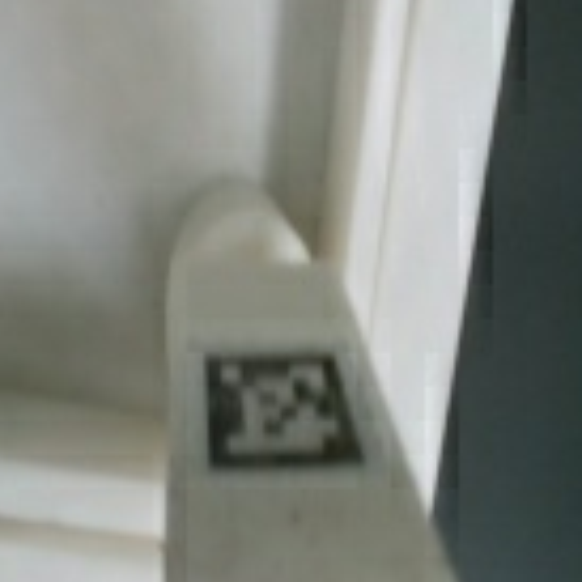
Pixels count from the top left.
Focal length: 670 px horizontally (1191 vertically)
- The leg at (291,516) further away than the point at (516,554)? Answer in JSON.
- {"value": false}
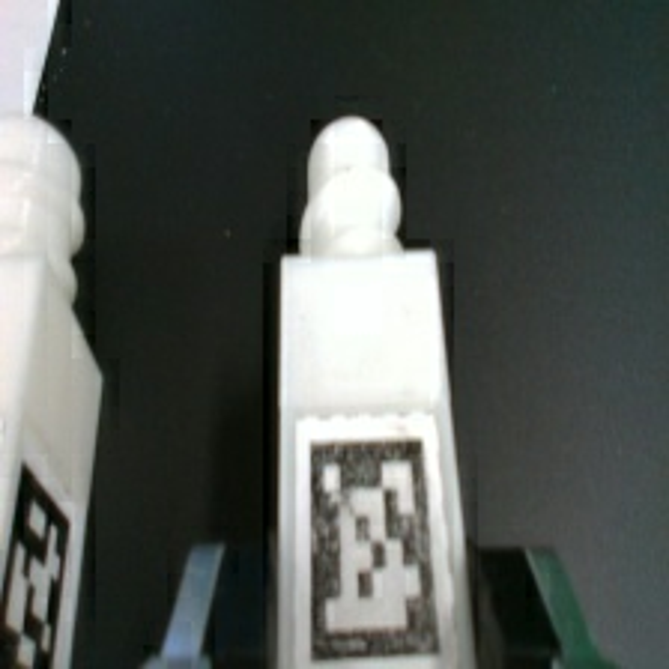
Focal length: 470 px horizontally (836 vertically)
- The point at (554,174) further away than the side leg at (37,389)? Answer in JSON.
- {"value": true}
